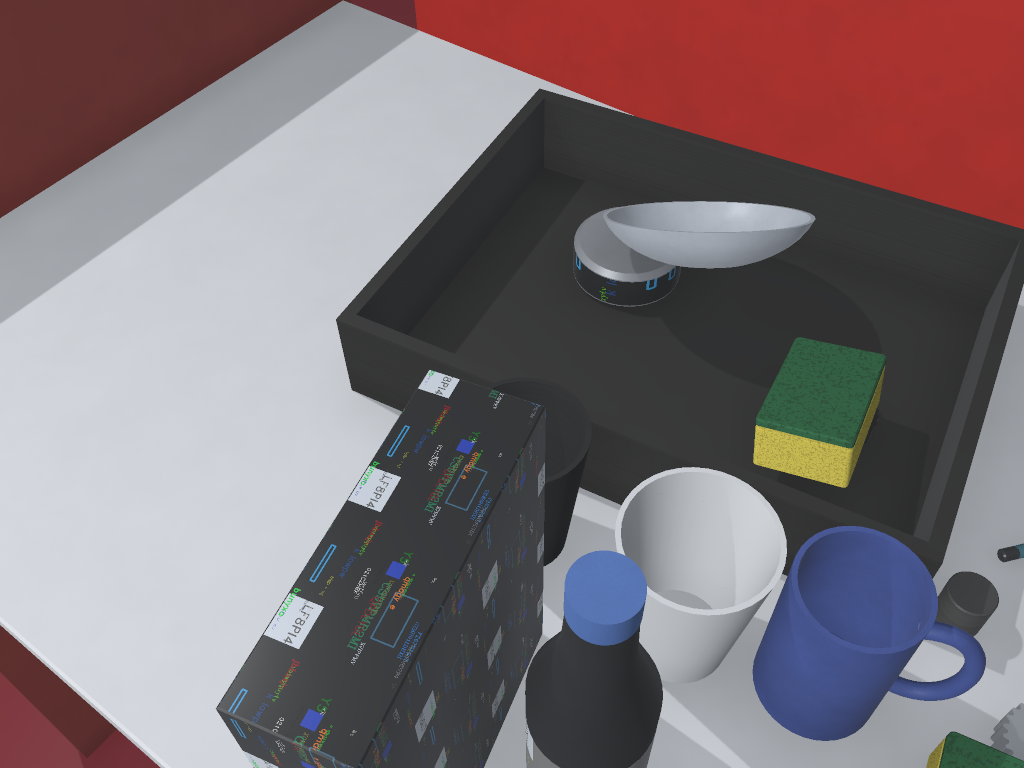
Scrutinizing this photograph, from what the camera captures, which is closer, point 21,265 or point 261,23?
point 21,265

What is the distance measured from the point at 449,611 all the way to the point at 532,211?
51.9 centimetres

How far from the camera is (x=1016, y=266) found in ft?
2.242

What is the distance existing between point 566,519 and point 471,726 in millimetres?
149

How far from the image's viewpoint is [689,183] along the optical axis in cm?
81.1

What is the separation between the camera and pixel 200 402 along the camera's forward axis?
0.715m

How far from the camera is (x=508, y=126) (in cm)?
79.6

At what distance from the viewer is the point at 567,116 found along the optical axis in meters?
0.823

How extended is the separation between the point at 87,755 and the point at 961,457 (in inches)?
47.28

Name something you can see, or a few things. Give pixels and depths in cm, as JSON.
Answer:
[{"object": "bowl", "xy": [708, 220], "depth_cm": 77.0}, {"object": "bottle", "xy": [595, 674], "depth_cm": 38.2}]

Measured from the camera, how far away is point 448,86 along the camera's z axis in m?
0.964

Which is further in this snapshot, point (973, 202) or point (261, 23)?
point (261, 23)

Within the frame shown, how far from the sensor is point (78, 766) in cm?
131.5

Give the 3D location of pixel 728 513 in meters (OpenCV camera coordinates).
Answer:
(0.120, 0.072, 0.545)

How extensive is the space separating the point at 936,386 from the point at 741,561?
25.4 centimetres

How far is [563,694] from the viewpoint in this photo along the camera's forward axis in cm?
40.0

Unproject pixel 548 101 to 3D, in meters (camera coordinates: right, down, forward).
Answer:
(0.030, -0.235, 0.822)

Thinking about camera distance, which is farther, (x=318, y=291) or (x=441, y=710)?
(x=318, y=291)
